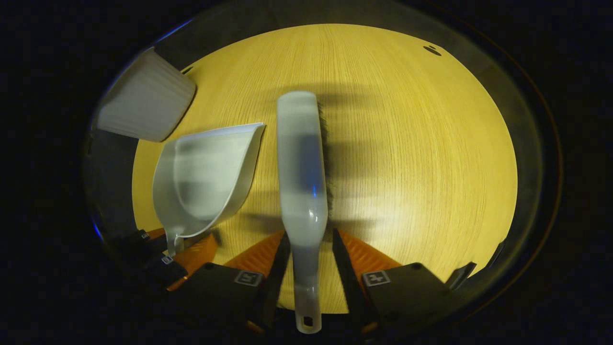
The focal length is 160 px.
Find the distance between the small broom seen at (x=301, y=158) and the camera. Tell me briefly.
In this image, the depth of the small broom seen at (x=301, y=158) is roughly 110 mm.
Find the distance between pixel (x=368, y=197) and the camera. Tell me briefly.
In this image, the depth of pixel (x=368, y=197) is roughly 141 mm.
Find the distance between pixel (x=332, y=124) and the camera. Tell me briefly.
In this image, the depth of pixel (x=332, y=124) is roughly 149 mm.
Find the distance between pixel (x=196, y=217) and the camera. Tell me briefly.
In this image, the depth of pixel (x=196, y=217) is roughly 162 mm.
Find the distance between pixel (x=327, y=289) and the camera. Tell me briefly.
In this image, the depth of pixel (x=327, y=289) is roughly 142 mm.
